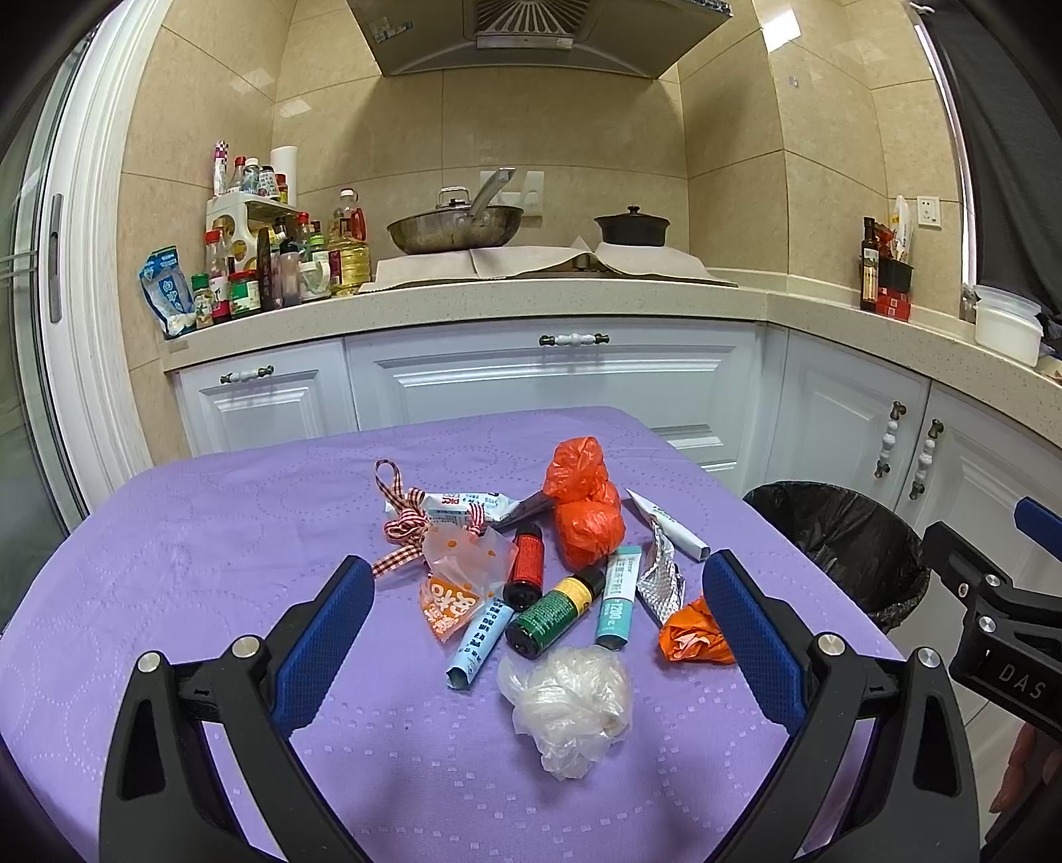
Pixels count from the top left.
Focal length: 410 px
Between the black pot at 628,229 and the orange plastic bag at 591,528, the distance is 0.840 m.
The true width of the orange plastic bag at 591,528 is 0.044 m.
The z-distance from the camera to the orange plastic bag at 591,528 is 0.249 m.
